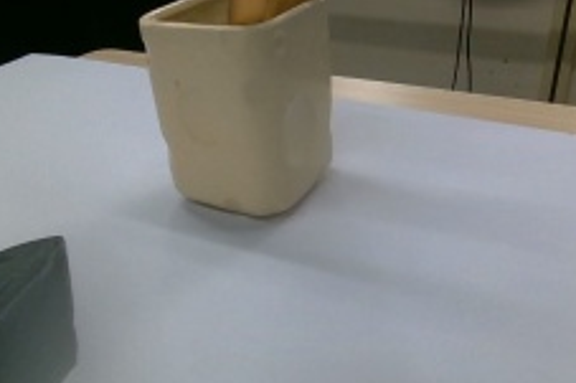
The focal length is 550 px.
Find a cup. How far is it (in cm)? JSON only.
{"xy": [242, 77], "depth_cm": 26.0}
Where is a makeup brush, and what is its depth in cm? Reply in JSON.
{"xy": [249, 1], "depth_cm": 24.6}
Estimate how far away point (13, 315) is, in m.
0.072
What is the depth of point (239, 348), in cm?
23.3
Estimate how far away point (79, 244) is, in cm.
30.8
